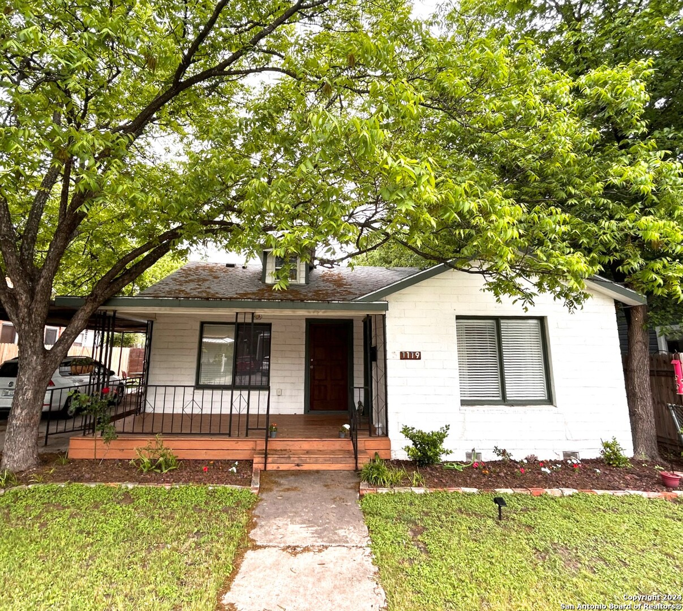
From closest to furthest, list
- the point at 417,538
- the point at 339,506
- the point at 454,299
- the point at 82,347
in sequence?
the point at 417,538 → the point at 339,506 → the point at 454,299 → the point at 82,347

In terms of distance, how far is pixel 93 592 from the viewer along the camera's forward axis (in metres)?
2.71

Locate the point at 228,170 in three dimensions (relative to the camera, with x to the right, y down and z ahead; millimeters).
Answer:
(-1610, -1928, 4824)

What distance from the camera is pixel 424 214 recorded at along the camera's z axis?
3.65 m

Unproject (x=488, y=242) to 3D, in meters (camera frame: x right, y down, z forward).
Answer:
(1.84, -0.79, 4.26)

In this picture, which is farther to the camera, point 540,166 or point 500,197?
point 540,166

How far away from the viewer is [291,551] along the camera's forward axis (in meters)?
3.42

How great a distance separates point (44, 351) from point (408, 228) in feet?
20.1

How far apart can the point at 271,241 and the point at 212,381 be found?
520 cm

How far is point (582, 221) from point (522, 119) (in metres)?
1.82

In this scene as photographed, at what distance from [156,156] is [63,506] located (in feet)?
21.6

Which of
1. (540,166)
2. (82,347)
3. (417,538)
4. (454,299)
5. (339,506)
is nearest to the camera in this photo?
(417,538)

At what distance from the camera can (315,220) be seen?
4754 mm

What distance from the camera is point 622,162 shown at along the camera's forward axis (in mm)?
4973

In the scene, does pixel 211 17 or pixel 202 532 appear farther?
pixel 211 17

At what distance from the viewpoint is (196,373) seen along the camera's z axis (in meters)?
8.06

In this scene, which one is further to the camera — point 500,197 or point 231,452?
point 231,452

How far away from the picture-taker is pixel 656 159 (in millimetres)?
4797

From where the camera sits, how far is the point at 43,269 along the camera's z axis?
209 inches

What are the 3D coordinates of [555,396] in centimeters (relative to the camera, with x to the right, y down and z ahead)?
(388, 164, 613)

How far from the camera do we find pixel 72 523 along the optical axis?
3777 millimetres

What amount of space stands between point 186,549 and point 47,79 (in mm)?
5920

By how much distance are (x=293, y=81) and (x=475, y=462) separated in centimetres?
718
